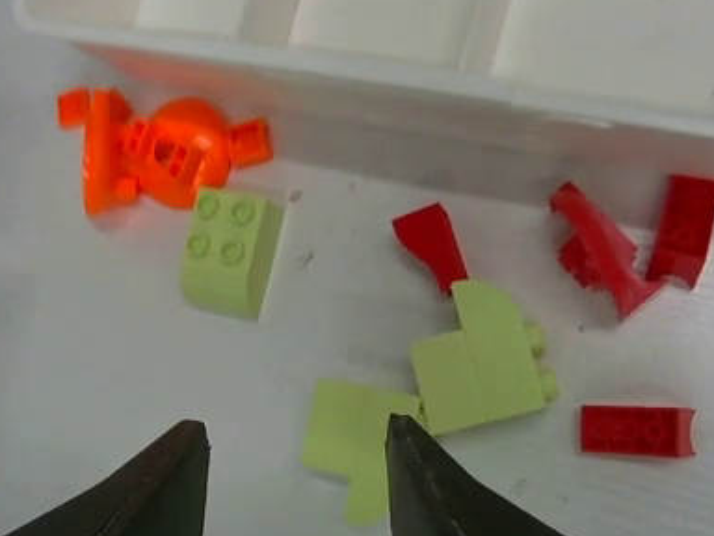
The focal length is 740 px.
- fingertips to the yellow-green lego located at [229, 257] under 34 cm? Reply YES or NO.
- YES
